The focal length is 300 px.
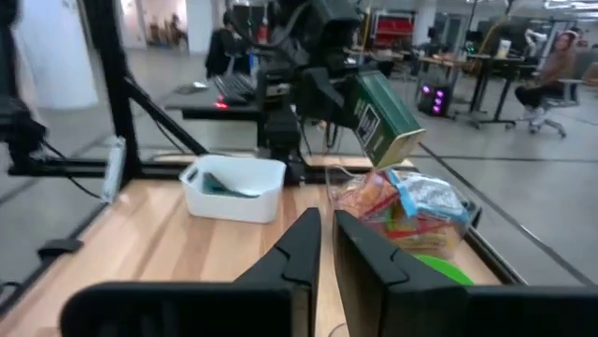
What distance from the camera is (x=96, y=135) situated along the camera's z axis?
298.0cm

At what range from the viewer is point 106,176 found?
0.657 meters

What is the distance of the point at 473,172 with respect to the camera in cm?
303.4

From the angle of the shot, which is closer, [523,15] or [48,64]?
[48,64]

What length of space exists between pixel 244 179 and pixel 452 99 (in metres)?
5.196

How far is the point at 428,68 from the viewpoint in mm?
5207

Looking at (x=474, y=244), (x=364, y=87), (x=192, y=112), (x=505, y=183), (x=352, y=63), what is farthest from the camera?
(x=505, y=183)

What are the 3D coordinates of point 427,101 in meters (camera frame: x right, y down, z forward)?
(2.062, -1.112, 4.867)

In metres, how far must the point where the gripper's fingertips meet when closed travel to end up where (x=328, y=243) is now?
0.471

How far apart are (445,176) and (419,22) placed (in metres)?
3.235

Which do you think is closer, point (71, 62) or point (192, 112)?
point (192, 112)

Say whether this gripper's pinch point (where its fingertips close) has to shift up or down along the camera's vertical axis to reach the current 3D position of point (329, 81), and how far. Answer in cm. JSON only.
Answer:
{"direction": "up", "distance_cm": 11.6}

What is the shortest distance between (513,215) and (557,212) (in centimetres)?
42.6

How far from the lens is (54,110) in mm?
3541

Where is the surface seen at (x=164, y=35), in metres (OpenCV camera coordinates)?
(-2.156, -2.177, 4.849)

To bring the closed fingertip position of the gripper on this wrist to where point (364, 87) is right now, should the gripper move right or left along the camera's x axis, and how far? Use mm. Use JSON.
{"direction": "right", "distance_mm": 52}

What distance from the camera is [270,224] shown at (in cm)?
60.7

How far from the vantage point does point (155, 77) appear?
3.915 m

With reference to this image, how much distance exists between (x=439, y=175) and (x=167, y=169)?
2724mm

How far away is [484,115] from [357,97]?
5321mm

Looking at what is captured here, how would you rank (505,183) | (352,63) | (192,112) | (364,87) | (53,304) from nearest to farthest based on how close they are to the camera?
1. (364,87)
2. (352,63)
3. (53,304)
4. (192,112)
5. (505,183)

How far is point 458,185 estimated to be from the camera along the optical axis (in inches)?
108.62

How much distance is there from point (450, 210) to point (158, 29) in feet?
17.982

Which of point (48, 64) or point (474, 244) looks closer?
point (474, 244)

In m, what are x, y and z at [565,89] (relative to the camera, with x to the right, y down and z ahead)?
(3.551, -1.084, 4.014)

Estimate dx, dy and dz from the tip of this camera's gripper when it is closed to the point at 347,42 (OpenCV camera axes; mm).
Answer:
(46, -169, 247)

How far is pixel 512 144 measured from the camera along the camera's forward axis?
12.741ft
